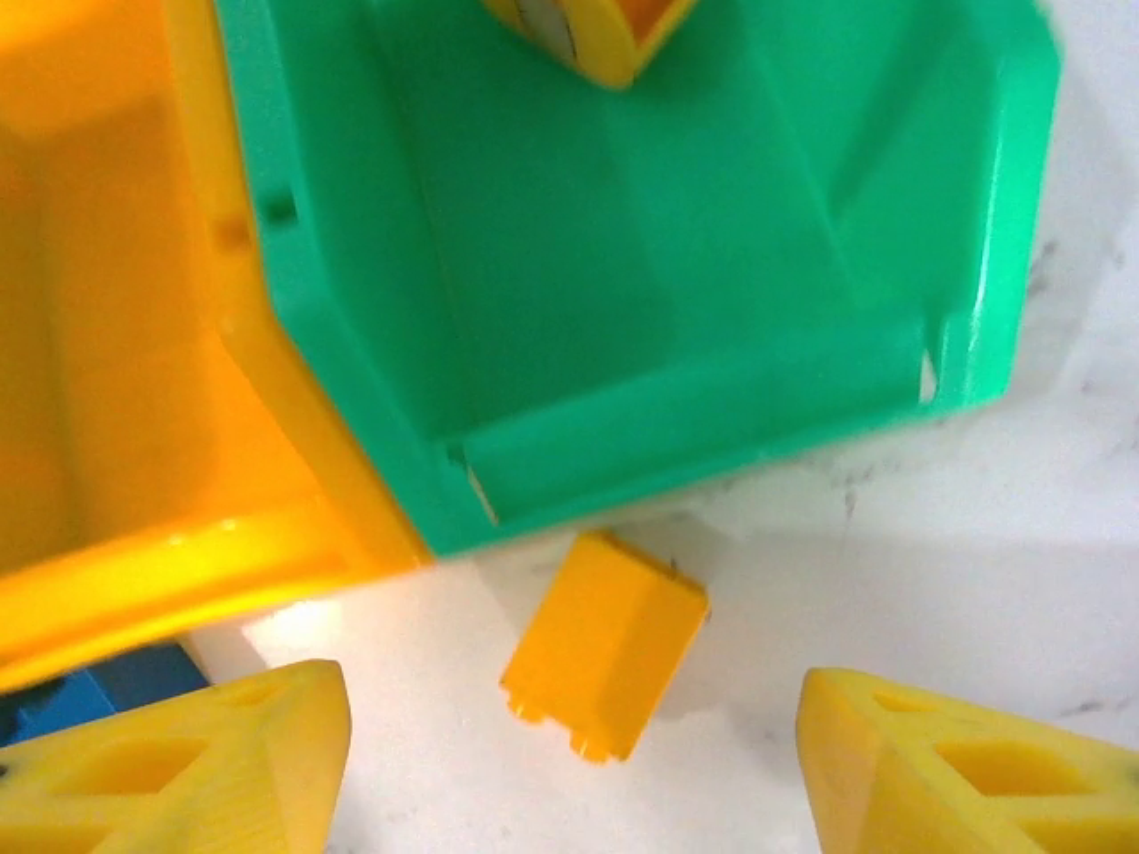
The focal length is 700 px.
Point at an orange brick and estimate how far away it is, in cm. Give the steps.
Location: (605, 646)
Edge pixels: (559, 726), (653, 558)
Span in the image = √((653 − 559)² + (726 − 558)²) = 193 px
Physical span ≈ 4.1 cm
Distance = focal length × physical span ÷ span in the image = 700 × 4.1 ÷ 193 = 14.9 cm
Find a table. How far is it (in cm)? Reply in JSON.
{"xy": [1068, 589], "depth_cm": 16.2}
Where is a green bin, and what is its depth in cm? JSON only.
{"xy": [712, 267], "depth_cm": 18.0}
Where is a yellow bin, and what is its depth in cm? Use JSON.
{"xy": [107, 267], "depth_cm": 21.1}
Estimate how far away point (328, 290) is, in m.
0.110
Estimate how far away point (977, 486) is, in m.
0.168
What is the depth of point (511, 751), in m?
0.179
